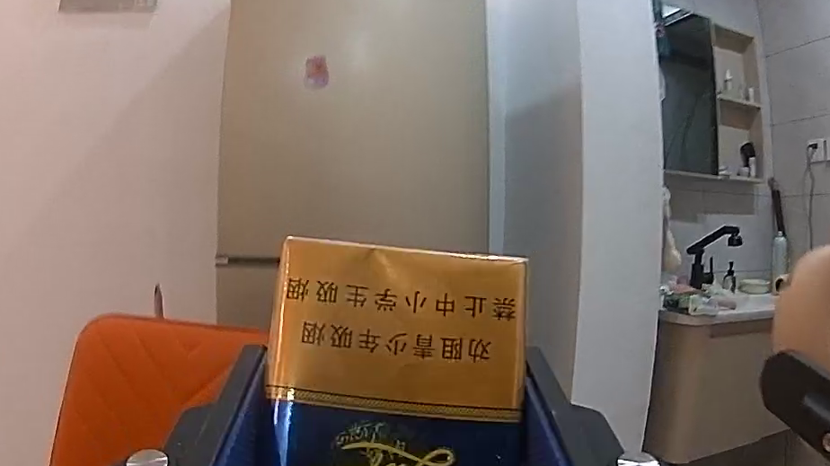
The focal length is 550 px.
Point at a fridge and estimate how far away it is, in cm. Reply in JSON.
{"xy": [355, 71], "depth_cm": 101.2}
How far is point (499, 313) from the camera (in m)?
0.103
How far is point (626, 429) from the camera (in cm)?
118.9
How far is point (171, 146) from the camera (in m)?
1.424
